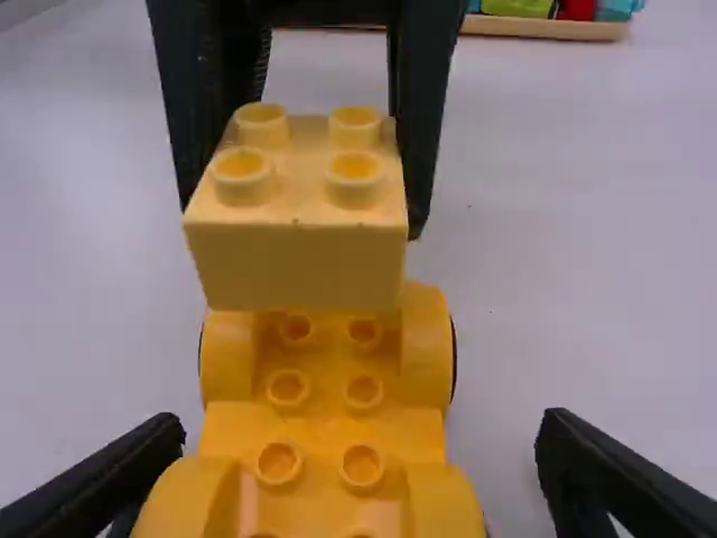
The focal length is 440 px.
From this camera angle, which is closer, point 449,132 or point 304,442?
point 304,442

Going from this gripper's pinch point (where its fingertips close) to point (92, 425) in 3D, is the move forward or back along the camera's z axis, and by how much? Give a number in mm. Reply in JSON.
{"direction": "forward", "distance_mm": 20}

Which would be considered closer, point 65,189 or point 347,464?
point 347,464

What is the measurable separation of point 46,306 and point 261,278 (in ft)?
0.381

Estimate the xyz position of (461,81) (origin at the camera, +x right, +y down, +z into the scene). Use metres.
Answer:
(0.067, -0.129, 0.292)

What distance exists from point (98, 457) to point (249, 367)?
0.093 ft

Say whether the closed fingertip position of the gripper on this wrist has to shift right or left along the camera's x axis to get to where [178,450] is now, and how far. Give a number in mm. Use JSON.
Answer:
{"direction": "left", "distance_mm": 40}

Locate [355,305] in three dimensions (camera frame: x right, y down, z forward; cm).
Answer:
(-0.1, 0.5, 7.3)

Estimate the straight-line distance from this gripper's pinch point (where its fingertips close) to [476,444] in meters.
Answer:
0.036

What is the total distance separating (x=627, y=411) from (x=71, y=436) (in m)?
0.149

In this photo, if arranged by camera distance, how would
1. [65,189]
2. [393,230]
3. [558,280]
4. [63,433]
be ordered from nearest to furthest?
[393,230] < [63,433] < [558,280] < [65,189]

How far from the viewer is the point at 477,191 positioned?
0.198 meters

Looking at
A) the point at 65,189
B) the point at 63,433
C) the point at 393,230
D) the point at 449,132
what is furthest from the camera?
the point at 449,132

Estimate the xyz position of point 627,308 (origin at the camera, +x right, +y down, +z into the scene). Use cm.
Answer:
(9.2, 1.2, 14.9)

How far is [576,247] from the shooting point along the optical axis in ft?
0.564

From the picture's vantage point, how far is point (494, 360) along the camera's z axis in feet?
0.435

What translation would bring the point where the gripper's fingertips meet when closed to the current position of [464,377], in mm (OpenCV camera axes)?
(30, -5, 33)

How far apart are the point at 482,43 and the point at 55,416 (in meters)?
0.372

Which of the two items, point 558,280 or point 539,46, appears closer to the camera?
point 558,280

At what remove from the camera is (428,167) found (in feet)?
0.249

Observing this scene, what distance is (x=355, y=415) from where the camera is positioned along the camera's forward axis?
82mm

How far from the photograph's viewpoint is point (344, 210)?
0.064 metres

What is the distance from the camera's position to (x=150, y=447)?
0.265 feet

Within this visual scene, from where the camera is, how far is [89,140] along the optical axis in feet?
0.734

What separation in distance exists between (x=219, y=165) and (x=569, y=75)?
31.8cm

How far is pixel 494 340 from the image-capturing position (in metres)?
0.138
